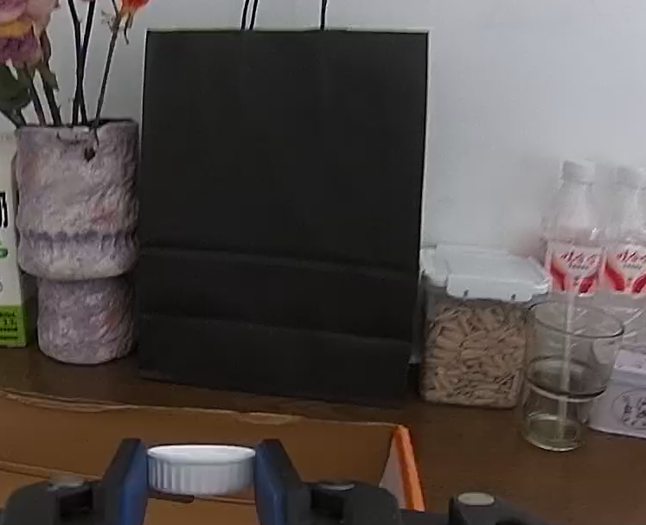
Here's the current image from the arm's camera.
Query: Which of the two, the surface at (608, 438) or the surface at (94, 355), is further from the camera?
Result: surface at (94, 355)
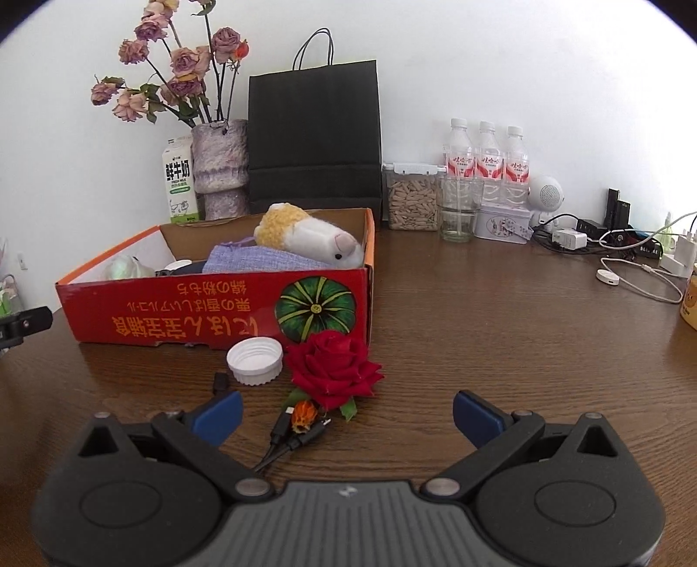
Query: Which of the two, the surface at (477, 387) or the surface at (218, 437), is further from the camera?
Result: surface at (477, 387)
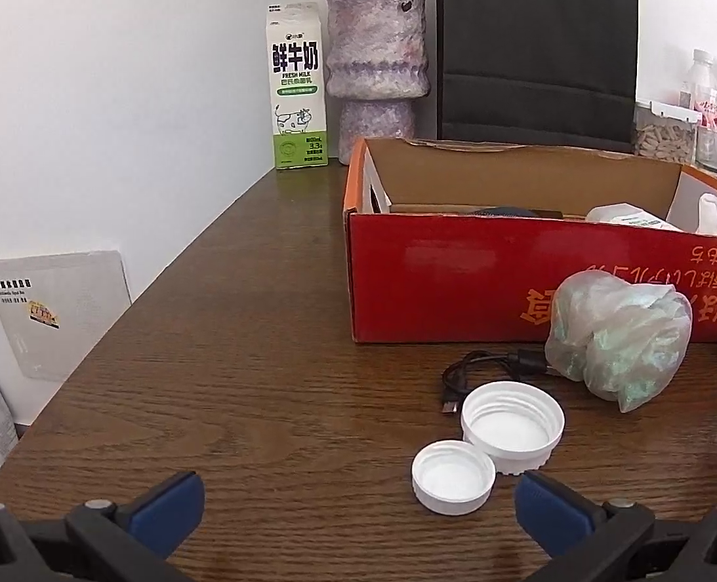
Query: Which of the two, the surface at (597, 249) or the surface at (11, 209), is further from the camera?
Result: surface at (11, 209)
